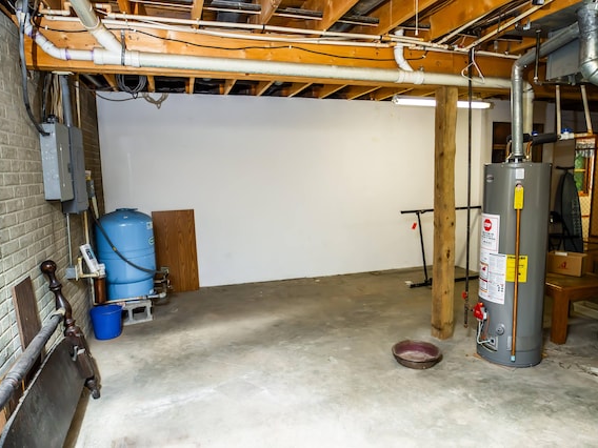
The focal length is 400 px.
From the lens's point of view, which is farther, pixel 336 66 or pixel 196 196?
pixel 196 196

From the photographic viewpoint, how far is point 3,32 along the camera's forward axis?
242 cm

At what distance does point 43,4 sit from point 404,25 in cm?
239

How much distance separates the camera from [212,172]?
5.19m

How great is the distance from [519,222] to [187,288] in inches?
155

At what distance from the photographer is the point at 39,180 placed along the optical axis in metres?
2.81

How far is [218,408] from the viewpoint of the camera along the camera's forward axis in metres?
2.56

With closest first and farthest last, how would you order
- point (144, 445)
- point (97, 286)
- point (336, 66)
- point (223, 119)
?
1. point (144, 445)
2. point (336, 66)
3. point (97, 286)
4. point (223, 119)

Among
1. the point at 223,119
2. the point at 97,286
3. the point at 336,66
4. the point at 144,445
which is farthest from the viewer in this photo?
the point at 223,119

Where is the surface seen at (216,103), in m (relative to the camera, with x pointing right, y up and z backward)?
(-1.04, 1.53, -5.12)

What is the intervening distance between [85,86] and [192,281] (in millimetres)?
2527

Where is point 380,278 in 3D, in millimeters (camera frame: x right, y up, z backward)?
(1145, -758, -5573)

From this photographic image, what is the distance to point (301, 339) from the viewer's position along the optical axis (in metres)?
3.59

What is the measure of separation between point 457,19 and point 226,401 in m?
2.94

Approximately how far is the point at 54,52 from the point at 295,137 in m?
3.24

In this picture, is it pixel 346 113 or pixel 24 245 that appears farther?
pixel 346 113

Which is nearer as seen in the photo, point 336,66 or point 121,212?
point 336,66

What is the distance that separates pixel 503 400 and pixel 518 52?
8.87 feet

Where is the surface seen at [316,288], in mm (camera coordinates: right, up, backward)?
(226, -831, -5144)

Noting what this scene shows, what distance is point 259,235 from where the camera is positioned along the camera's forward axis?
5424 mm

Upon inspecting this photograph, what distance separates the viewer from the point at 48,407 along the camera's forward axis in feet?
6.63

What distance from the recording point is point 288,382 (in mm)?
2854

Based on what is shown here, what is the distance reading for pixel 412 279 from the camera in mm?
5465
